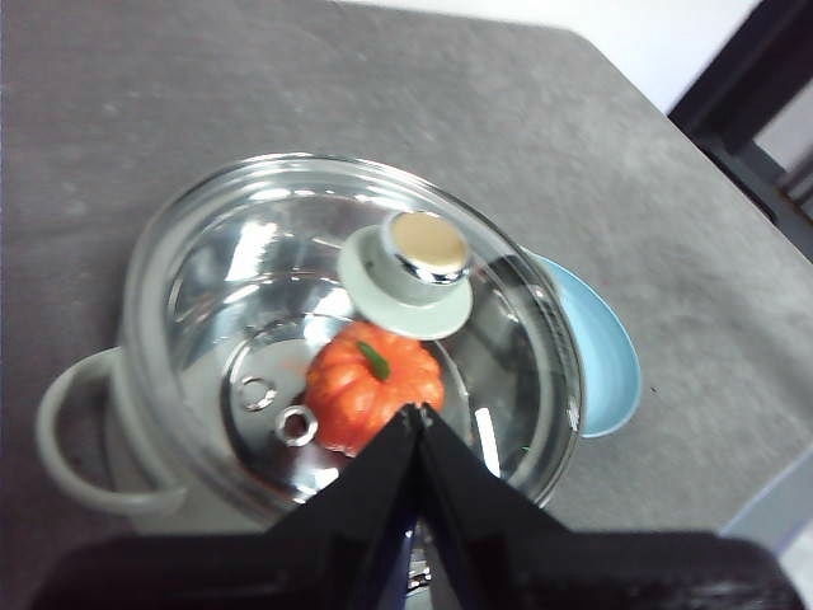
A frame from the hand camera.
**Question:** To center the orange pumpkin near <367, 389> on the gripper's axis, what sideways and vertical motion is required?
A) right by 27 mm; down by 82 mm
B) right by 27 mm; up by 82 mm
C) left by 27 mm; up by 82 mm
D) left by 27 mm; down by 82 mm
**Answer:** D) left by 27 mm; down by 82 mm

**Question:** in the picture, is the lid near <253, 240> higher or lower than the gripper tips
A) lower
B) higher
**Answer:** B) higher

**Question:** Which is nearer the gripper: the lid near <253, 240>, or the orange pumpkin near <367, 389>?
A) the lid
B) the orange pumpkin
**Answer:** B) the orange pumpkin

